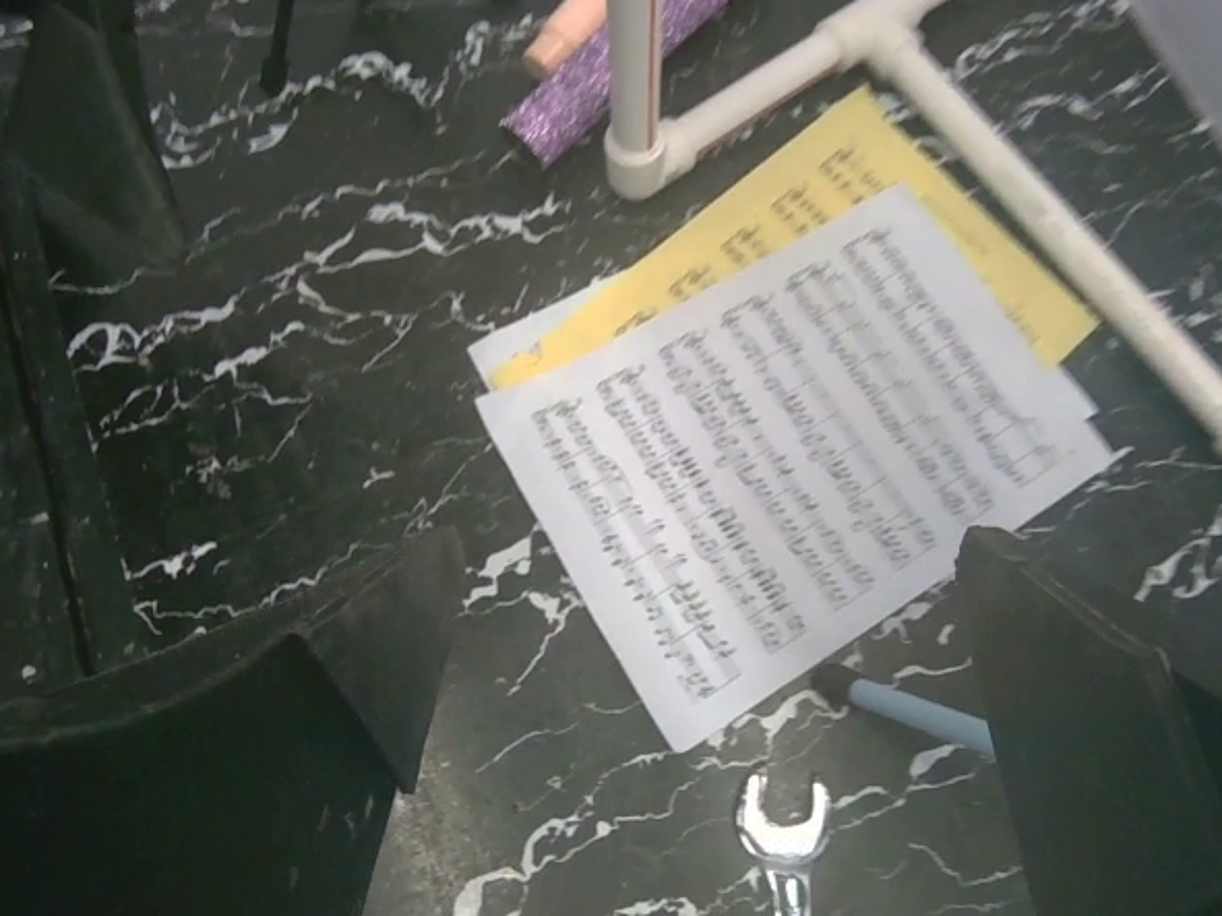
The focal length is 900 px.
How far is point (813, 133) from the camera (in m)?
0.558
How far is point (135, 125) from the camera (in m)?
0.310
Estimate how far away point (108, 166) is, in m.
0.312
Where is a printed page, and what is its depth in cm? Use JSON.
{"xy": [766, 455], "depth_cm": 49.7}
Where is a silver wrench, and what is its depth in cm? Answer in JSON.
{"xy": [782, 848], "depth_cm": 43.1}
